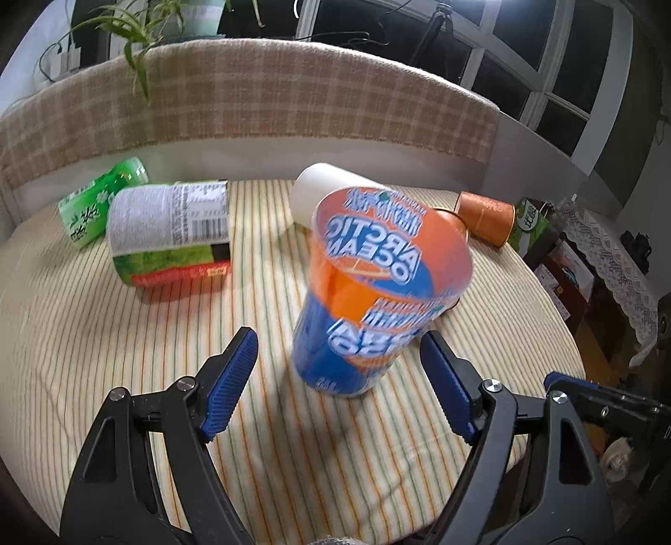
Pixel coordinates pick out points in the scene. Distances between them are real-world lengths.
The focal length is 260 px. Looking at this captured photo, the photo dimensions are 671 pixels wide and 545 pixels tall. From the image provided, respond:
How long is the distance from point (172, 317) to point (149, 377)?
54mm

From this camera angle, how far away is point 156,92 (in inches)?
7.84

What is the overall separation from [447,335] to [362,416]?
0.114 m

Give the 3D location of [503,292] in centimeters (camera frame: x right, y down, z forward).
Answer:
(21.3, 3.2, 27.9)

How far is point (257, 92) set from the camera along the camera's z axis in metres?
0.254

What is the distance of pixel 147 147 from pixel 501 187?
74.2cm

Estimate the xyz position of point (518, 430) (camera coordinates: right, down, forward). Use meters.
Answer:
(0.060, 0.053, 0.056)

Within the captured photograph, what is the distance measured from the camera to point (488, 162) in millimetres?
465

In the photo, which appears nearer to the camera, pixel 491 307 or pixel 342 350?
pixel 342 350

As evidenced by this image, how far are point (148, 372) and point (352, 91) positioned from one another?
14.99 inches

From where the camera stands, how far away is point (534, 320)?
25.7 centimetres

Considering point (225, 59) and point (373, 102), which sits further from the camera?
point (373, 102)

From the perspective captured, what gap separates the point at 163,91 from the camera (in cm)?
20.4

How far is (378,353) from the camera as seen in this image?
0.107 meters

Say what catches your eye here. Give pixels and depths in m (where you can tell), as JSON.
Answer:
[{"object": "green labelled container", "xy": [168, 235], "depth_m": 0.149}, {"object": "checked backrest", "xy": [252, 105], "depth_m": 0.265}, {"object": "green pack", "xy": [101, 197]}]

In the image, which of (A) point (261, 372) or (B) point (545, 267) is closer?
(A) point (261, 372)

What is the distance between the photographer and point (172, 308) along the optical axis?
0.590 feet

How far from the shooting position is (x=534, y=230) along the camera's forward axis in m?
0.592
